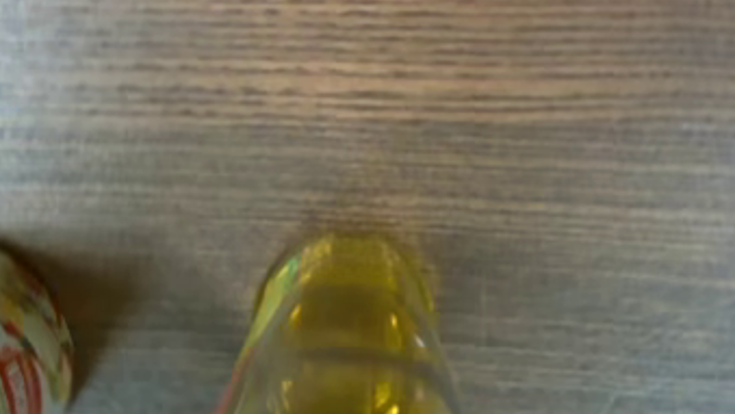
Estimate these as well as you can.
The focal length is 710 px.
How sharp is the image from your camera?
Blurry and low in detail

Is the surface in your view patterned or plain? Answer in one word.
Patterned

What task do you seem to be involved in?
I seem to be handling or approaching items on a wood-grain surface, but the exact task isn't clear.

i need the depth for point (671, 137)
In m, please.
Maybe 0.182 m.

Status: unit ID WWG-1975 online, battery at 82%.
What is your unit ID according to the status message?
My unit ID is WWG-1975.

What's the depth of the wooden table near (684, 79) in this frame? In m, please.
Depth: 0.180 m.

